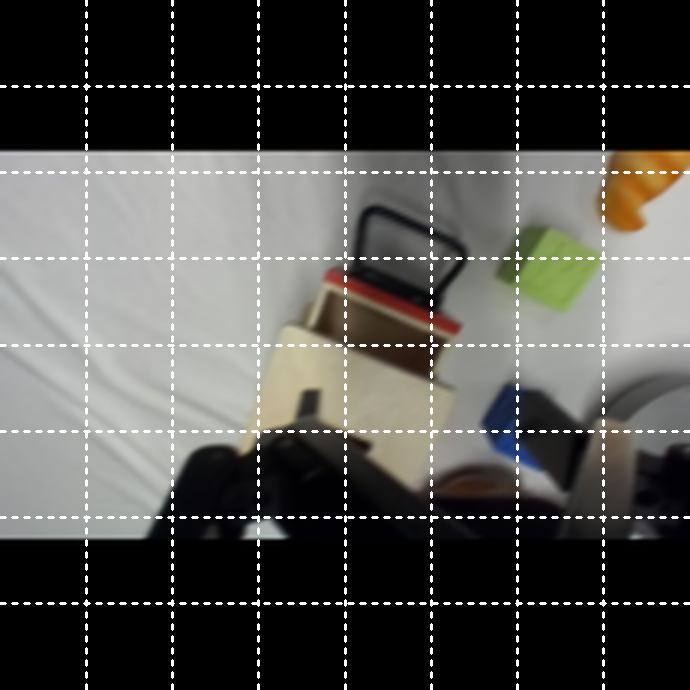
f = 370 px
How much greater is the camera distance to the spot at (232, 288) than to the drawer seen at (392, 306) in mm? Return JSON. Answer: {"result_mm": 106}
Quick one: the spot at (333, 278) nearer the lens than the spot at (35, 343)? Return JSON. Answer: {"result": true}
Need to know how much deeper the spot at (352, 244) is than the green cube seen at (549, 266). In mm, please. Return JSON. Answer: {"result_mm": 61}
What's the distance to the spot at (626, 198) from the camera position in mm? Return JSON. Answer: {"result_mm": 328}
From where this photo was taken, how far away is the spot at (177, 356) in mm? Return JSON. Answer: {"result_mm": 431}
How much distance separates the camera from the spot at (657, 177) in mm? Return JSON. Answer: {"result_mm": 317}
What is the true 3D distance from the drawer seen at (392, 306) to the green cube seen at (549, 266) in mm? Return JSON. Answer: {"result_mm": 144}
